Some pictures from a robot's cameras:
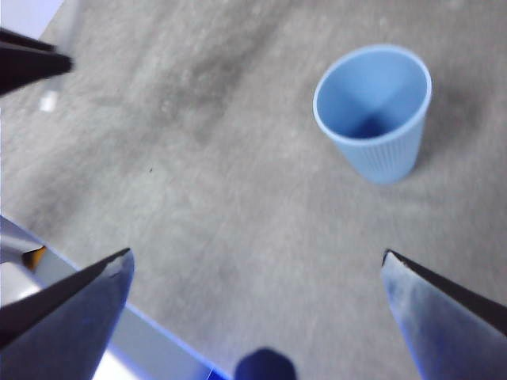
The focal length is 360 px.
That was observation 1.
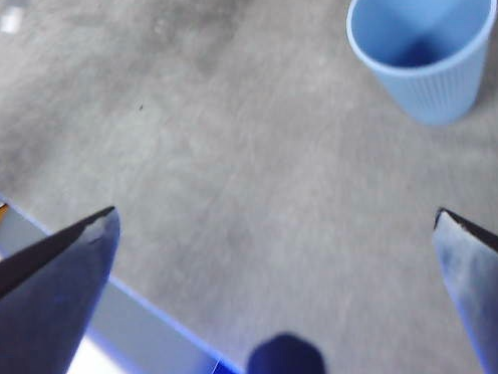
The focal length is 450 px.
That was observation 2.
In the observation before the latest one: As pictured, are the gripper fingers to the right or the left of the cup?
Left

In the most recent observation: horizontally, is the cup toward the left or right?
Right

